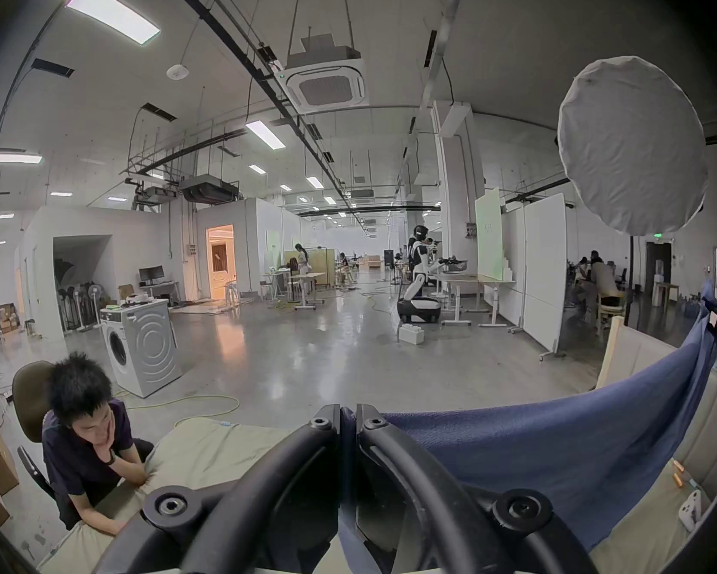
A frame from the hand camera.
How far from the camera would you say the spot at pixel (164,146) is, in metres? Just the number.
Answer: 4.155
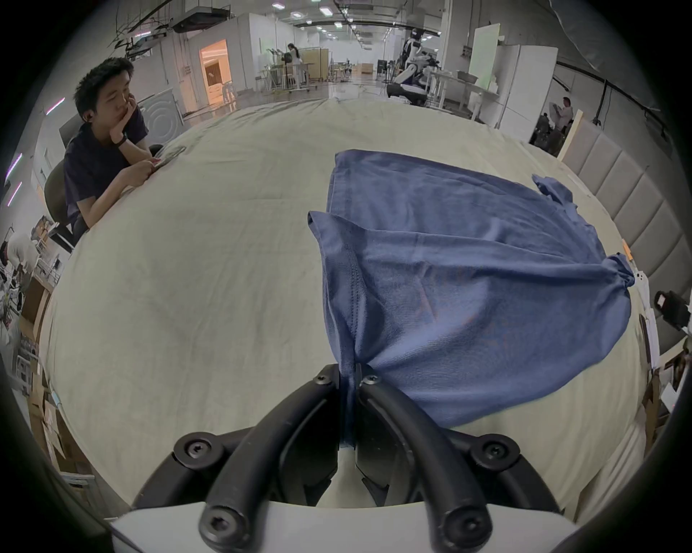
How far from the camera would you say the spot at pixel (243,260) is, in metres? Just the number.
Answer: 0.184
